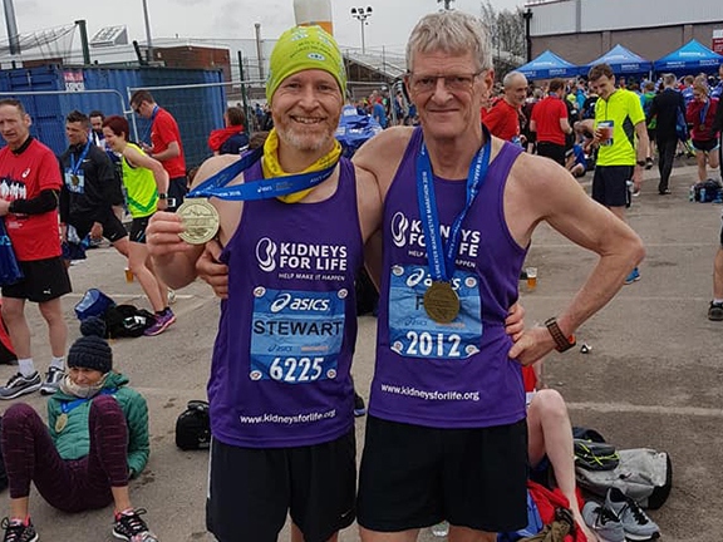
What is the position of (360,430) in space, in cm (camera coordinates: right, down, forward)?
(0, 93, 407)

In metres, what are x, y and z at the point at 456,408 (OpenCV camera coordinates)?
(0.27, 0.39, 1.99)

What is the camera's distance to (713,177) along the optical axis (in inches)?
498

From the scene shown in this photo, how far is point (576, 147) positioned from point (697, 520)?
11796mm

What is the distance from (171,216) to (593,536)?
7.06ft

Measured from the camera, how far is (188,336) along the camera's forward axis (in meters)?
6.12

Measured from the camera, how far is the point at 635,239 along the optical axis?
215 centimetres

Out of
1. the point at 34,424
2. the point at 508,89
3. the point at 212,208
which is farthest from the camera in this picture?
the point at 508,89

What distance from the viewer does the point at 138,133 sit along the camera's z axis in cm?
1513

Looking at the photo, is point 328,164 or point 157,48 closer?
point 328,164

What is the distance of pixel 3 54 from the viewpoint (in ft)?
65.1

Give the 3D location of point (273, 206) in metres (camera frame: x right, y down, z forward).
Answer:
(-0.25, -0.18, 1.99)

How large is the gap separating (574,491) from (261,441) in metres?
1.67

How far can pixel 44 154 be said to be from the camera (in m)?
4.73

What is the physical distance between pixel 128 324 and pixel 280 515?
4.50 meters

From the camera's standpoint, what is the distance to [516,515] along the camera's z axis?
211 centimetres

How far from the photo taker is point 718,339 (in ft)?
17.3

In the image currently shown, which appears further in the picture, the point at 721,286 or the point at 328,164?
the point at 721,286

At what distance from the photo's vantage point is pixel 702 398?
431 cm

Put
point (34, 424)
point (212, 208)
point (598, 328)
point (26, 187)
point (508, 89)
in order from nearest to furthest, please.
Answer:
point (212, 208) < point (34, 424) < point (26, 187) < point (598, 328) < point (508, 89)

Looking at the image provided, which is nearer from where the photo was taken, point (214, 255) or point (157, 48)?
point (214, 255)

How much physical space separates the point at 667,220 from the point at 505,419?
28.5 ft

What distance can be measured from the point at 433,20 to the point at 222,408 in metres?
1.27
